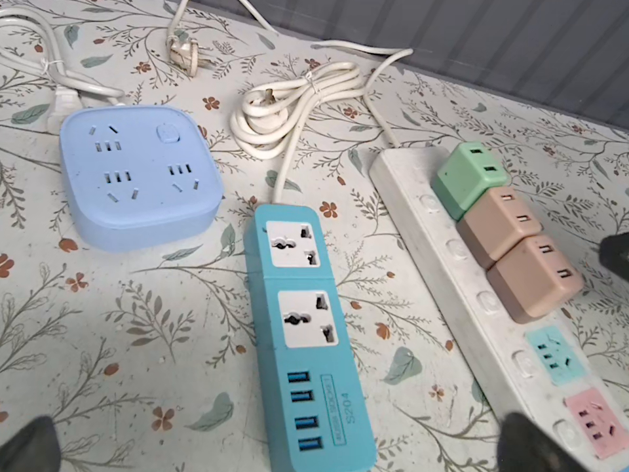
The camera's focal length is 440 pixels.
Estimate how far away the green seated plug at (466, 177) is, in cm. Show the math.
Actual span ≈ 3.7 cm
Endpoints: (449, 156), (480, 195)
Apparent span = √((480 - 449)² + (195 - 156)²) = 50 px
Distance = focal length × actual span / apparent span = 440 × 3.7 / 50 = 32.6 cm
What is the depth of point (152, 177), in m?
0.294
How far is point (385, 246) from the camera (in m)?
0.363
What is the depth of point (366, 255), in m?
0.350
